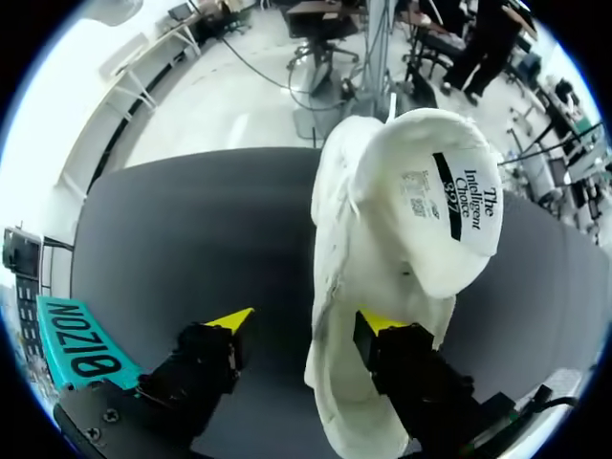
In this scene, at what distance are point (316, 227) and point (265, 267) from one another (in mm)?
66

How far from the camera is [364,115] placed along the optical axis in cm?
88.1

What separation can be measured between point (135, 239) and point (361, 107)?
1036mm

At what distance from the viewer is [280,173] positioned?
0.228 meters

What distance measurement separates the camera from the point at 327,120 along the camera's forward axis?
2.730ft

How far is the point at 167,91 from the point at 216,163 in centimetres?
292.3

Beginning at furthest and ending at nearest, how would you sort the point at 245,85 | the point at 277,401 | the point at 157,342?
1. the point at 245,85
2. the point at 157,342
3. the point at 277,401

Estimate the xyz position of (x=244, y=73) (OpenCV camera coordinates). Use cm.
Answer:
(-64.1, -165.7, 150.8)

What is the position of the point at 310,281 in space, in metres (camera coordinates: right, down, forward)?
(0.003, 0.046, 0.194)

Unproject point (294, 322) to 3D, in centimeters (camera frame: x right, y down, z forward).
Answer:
(-1.3, 8.7, 18.5)

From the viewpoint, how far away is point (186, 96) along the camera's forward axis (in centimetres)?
155.5

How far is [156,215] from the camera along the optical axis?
0.786 feet

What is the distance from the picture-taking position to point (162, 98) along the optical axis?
1.673m

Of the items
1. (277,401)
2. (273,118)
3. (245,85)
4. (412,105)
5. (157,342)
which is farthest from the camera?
(245,85)

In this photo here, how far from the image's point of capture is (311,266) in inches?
7.77

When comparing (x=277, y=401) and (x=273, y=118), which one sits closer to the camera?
(x=277, y=401)

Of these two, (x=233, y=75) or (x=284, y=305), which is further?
(x=233, y=75)

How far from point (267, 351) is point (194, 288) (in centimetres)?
11.1

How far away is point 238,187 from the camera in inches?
9.06

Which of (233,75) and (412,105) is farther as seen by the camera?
(233,75)

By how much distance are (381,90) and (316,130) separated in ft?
1.285

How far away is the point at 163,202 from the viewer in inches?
9.59

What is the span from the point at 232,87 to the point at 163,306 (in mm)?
2010
